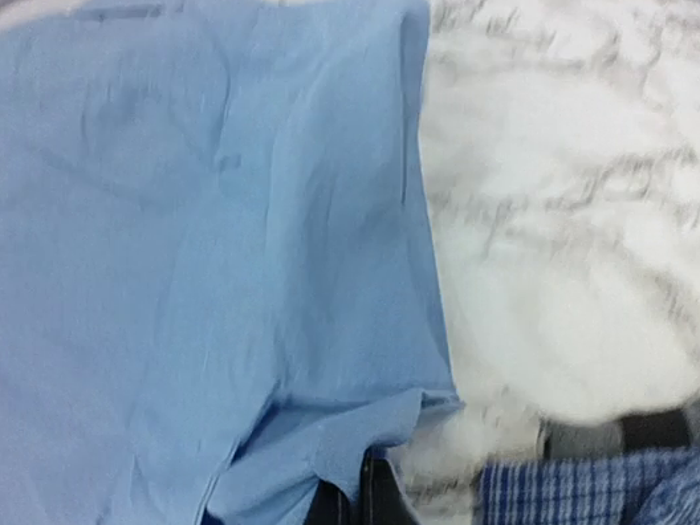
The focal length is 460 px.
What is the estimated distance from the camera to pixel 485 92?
25.5 cm

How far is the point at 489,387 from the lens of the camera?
20.6 cm

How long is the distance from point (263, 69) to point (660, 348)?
0.275 metres

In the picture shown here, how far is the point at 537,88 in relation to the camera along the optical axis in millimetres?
255

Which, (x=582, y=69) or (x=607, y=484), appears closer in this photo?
(x=607, y=484)

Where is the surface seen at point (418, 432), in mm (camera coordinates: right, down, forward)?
(32, 79, 202)

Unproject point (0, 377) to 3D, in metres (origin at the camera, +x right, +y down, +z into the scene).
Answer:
(-0.207, 0.069, 0.210)

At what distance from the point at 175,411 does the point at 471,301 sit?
15.2 centimetres

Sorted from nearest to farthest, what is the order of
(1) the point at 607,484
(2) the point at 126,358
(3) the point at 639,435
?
(1) the point at 607,484
(3) the point at 639,435
(2) the point at 126,358

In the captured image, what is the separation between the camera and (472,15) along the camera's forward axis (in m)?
0.277

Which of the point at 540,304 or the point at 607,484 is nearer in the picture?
the point at 607,484

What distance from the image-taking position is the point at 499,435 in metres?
0.198

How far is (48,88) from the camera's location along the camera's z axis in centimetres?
27.4

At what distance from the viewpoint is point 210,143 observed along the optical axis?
0.790ft

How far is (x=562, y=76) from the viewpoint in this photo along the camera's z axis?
257 millimetres

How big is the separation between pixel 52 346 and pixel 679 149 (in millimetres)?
398

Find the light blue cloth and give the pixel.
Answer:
(361, 440)

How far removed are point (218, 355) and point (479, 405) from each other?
124 mm
